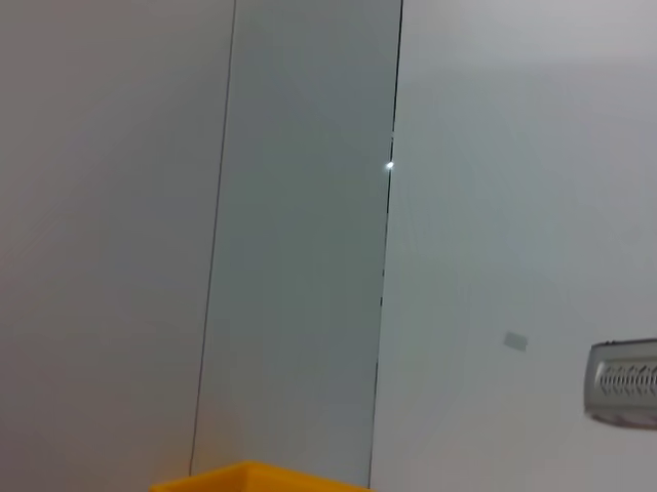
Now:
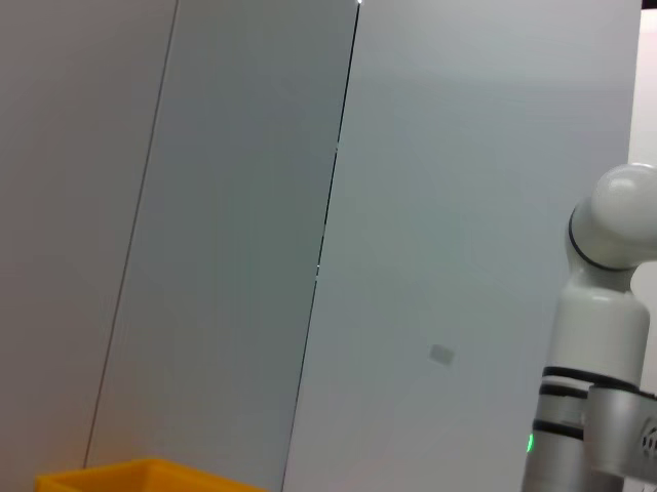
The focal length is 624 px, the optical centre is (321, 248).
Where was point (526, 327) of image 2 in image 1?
[598, 309]
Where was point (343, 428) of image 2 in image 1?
[422, 420]
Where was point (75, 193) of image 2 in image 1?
[161, 226]
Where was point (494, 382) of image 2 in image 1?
[570, 366]
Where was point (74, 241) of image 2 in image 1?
[164, 270]
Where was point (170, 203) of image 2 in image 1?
[243, 223]
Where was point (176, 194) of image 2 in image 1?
[247, 214]
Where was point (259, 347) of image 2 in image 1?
[335, 349]
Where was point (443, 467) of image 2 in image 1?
[526, 452]
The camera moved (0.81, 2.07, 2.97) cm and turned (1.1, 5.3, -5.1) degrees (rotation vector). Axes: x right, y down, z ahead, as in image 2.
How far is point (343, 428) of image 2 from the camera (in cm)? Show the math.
Match in image 1: (422, 420)
Lens distortion: small
Corrected for the turn = (422, 420) rotated by (-1.1, -5.3, 5.1) degrees = (348, 437)
Parallax in y = 437 − 428 = 9 px, too small to triangulate
Depth ≈ 87.4 cm
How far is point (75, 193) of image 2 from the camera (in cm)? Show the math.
Match in image 1: (161, 226)
Lens distortion: small
Corrected for the turn = (161, 226) rotated by (-1.1, -5.3, 5.1) degrees = (100, 220)
Parallax in y = 220 − 193 = 27 px
Pixels from centre = 220 − 248 = -28 px
Depth = (focal length × move down − pixels from centre × move ahead) ÷ parallax = (624 × 2.07 − (-28) × 2.97) ÷ 27 = (1291.68 − (-83.16)) ÷ 27 = 1374.84 ÷ 27 = 50.9 cm
